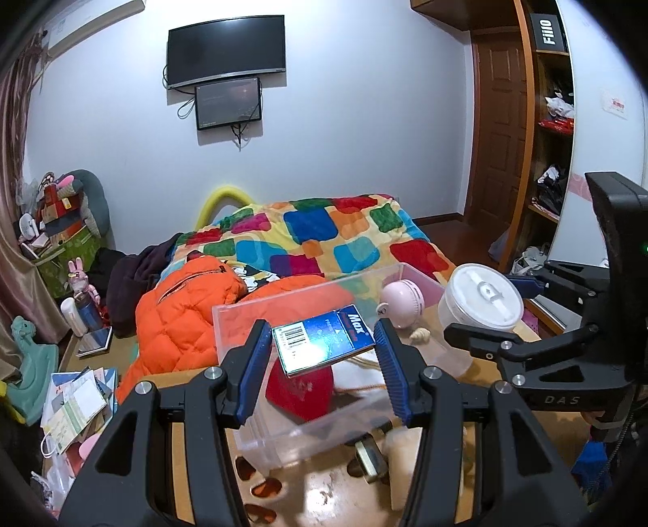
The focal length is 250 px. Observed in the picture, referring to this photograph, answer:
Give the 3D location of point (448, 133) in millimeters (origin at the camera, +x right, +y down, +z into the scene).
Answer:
(1128, -1163, 1827)

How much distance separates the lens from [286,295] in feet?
0.885

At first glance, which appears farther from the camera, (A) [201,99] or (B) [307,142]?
(B) [307,142]

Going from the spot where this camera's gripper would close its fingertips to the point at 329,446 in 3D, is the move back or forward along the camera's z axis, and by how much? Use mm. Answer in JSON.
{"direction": "forward", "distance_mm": 37}

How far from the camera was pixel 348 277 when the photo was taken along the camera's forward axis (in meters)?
0.300

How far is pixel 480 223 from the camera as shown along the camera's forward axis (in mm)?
2033

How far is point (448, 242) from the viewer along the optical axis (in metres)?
1.918

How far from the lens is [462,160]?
2.026 m

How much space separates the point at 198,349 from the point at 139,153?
4.993ft

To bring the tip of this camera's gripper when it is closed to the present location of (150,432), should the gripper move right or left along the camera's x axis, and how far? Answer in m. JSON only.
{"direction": "left", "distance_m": 0.045}

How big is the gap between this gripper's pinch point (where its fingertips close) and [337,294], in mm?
169

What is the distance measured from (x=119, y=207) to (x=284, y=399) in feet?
5.763

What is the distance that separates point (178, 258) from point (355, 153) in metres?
1.423

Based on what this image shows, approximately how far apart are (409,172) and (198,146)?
1623 millimetres

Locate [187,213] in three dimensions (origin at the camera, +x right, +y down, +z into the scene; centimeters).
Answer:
(-90.8, -32.5, 145.7)

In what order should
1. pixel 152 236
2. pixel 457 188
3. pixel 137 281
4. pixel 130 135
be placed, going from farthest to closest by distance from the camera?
1. pixel 457 188
2. pixel 152 236
3. pixel 130 135
4. pixel 137 281

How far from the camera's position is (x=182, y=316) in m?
0.330

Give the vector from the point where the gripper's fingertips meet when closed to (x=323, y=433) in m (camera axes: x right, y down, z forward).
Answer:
(0.000, 0.087, 0.015)

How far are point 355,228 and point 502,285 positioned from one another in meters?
0.649

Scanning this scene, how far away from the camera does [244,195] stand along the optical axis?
1.532m

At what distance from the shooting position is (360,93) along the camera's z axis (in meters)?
1.446

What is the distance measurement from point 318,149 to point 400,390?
1707 mm

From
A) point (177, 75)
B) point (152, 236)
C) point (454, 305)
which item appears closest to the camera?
point (454, 305)

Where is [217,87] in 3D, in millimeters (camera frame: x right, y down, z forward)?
(-616, -1008, 1080)

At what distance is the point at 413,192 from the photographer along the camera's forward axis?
2.026m

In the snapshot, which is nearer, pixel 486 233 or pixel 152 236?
pixel 152 236

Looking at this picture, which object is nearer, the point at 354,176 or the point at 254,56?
the point at 254,56
